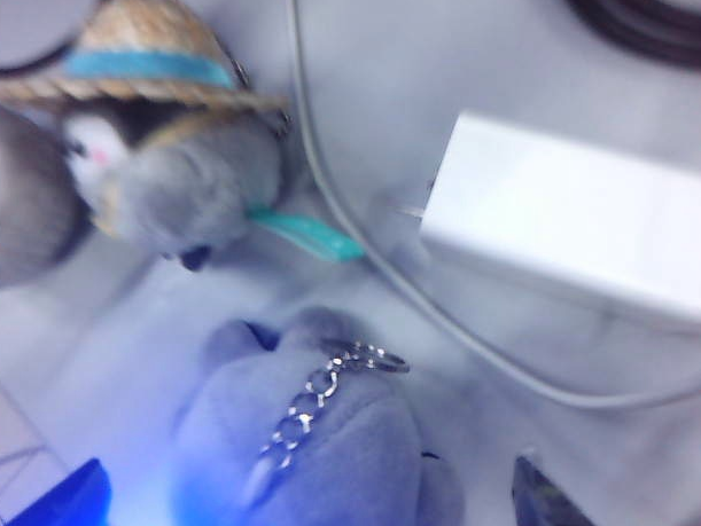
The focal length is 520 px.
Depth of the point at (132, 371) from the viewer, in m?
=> 0.177 metres
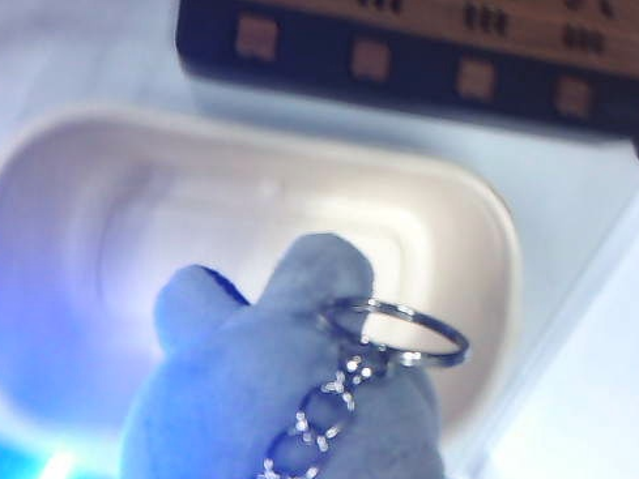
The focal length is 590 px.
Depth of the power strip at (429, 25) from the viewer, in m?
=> 0.221 metres
